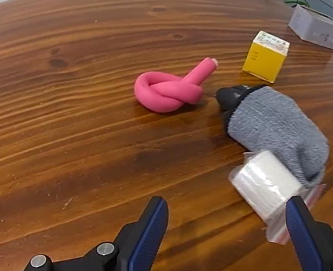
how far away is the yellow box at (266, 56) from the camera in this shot 0.263 metres
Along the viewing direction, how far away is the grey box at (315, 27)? 0.397 metres
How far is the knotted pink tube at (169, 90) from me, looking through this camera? 0.214 metres
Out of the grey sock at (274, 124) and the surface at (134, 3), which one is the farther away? The surface at (134, 3)
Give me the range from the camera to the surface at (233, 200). 0.171 metres
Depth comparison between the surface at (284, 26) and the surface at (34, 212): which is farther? The surface at (284, 26)
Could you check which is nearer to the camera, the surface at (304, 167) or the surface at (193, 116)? The surface at (304, 167)
